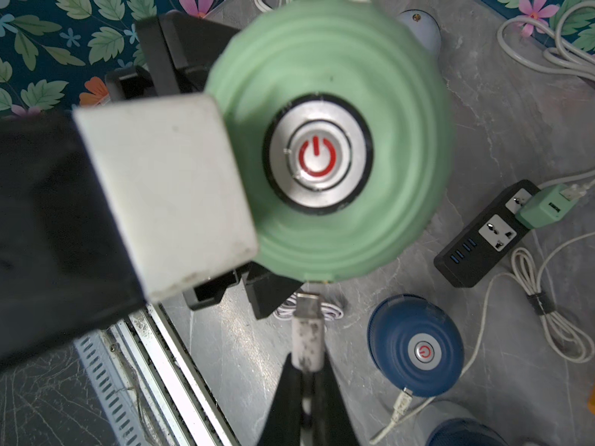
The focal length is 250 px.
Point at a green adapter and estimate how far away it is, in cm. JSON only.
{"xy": [542, 208], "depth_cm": 28.8}
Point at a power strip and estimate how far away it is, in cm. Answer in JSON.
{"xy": [483, 235], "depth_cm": 32.9}
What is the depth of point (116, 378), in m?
0.374
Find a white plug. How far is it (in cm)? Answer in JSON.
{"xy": [307, 334], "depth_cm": 8.0}
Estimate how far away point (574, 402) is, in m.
0.306
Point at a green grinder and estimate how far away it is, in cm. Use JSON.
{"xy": [396, 118], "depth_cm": 6.7}
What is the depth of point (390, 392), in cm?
33.1
